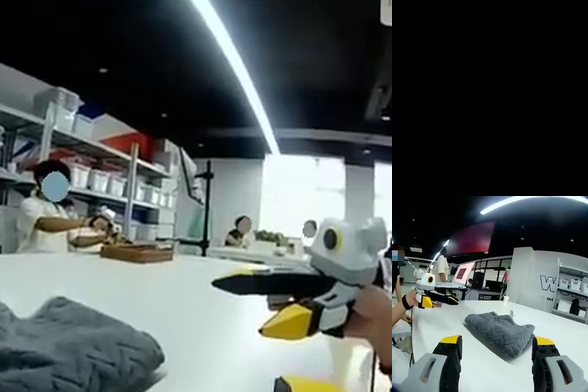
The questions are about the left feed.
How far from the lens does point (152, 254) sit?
55.22 inches

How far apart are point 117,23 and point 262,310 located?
2798 millimetres

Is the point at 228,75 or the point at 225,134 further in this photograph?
the point at 225,134

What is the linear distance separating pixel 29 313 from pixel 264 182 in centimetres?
555.8

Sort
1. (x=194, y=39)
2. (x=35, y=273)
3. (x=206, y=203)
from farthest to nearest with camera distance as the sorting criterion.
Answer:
(x=194, y=39), (x=206, y=203), (x=35, y=273)

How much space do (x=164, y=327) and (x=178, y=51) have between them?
317.7 centimetres

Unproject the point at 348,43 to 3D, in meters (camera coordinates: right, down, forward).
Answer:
(1.667, -1.635, 2.645)

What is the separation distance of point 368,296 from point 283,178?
561.0 centimetres

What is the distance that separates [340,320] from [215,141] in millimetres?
5656

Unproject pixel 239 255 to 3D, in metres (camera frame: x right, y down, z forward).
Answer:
(0.485, 0.628, 3.246)

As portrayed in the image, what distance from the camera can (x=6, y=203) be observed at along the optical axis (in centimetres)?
266.8

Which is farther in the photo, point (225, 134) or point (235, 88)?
point (225, 134)

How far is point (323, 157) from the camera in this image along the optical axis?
18.376ft

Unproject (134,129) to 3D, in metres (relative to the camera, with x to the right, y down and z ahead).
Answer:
(-0.997, -1.153, 5.040)

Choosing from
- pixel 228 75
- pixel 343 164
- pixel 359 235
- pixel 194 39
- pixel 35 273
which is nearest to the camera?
pixel 359 235

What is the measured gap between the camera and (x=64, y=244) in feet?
5.48

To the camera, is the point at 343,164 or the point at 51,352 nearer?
the point at 51,352

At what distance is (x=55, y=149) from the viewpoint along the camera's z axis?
3231mm

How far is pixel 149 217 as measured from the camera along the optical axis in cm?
483.0

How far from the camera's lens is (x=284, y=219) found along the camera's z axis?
5.48 meters

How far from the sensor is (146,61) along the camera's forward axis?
3226 mm

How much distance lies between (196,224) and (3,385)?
225.4cm

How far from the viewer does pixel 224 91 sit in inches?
158.02
